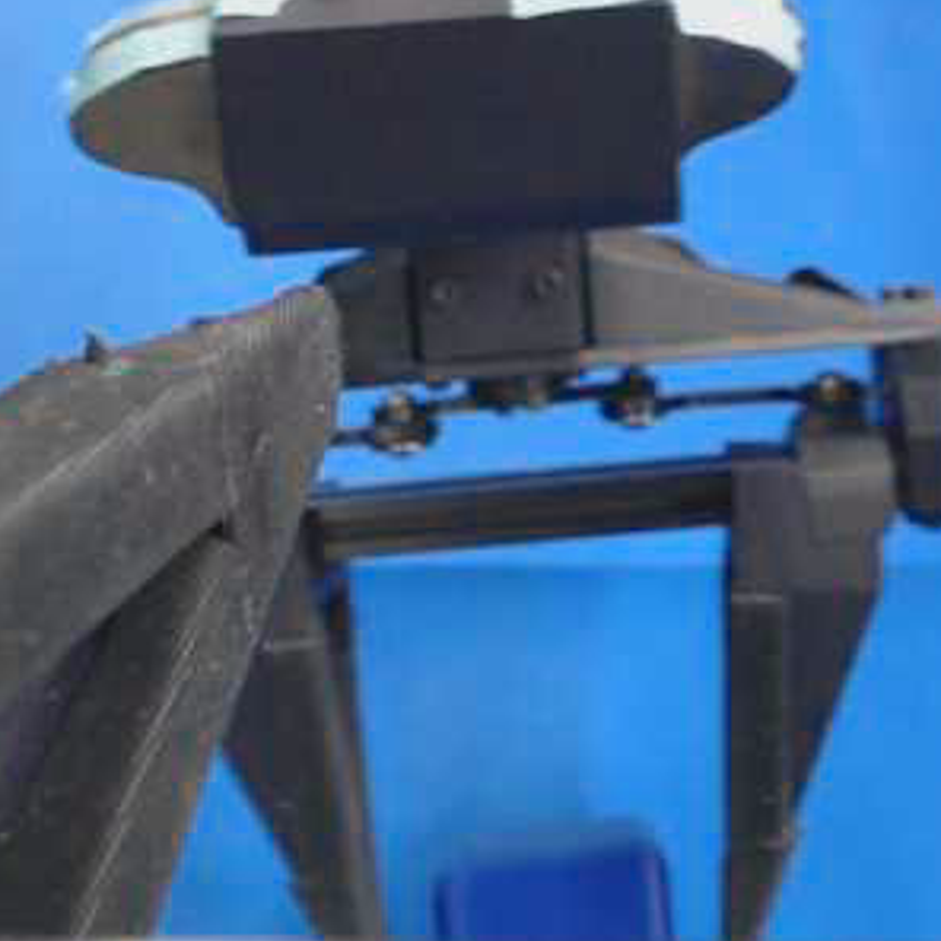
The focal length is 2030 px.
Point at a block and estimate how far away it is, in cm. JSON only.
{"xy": [554, 904], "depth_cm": 35.4}
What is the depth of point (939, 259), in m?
0.509
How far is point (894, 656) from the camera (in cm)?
43.3
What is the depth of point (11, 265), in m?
0.502
